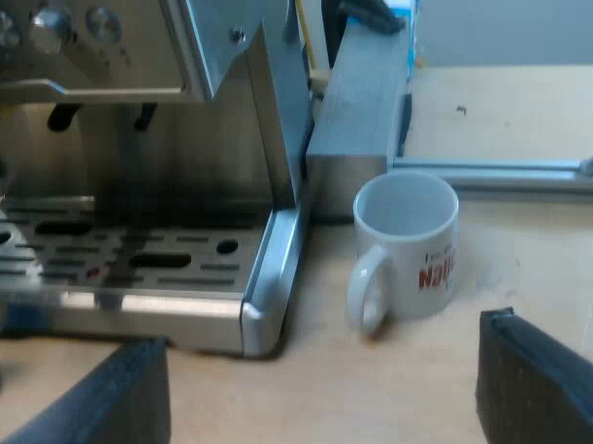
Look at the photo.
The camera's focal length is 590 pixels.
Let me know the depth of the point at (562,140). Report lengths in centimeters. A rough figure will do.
approx. 66 cm
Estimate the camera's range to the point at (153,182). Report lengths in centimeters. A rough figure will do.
approx. 56 cm
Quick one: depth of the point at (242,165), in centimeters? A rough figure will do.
approx. 53 cm
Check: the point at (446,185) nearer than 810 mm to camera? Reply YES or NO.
YES
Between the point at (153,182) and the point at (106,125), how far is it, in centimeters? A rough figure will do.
approx. 7 cm
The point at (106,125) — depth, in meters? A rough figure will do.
approx. 0.53 m
